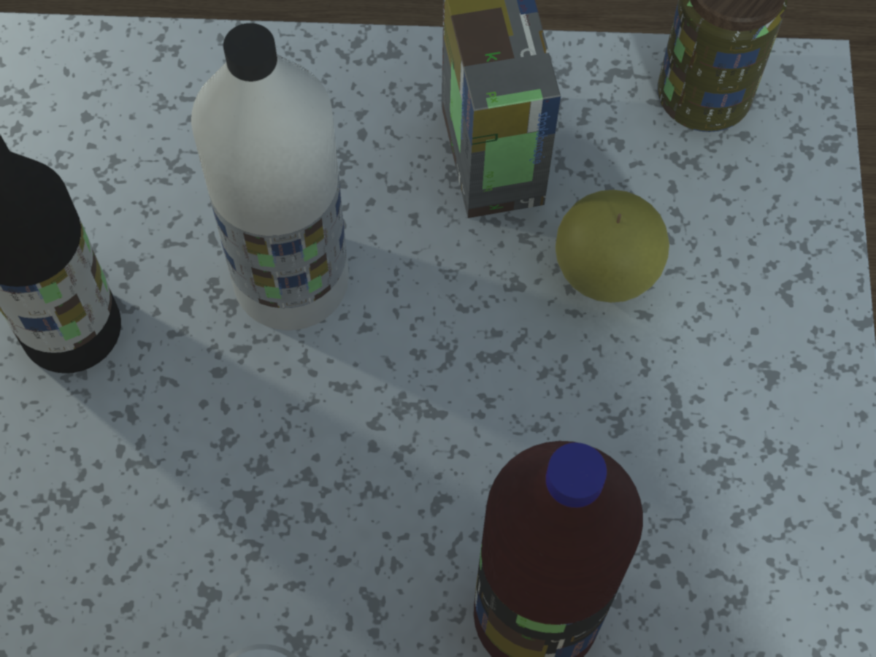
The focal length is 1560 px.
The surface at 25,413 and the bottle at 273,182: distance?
About 12.1 inches
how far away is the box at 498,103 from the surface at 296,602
About 14.7 inches
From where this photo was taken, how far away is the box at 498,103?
About 41.9 inches
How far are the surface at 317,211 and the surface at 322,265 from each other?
About 3.1 inches
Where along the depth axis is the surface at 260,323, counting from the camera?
About 46.0 inches
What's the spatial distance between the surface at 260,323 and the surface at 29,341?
About 6.7 inches
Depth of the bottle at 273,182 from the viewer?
About 37.8 inches
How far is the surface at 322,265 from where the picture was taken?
About 43.0 inches
